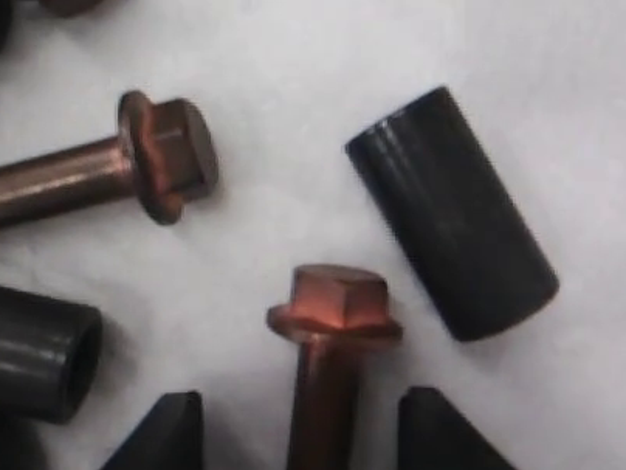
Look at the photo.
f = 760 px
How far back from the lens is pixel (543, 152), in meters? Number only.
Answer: 0.123
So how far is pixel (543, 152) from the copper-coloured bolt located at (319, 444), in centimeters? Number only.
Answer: 5.8
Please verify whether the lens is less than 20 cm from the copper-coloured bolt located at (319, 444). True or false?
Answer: True
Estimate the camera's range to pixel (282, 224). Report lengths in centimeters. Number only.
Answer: 12.4
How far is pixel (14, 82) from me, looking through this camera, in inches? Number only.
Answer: 4.8
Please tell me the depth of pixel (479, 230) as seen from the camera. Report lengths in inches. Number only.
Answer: 4.3
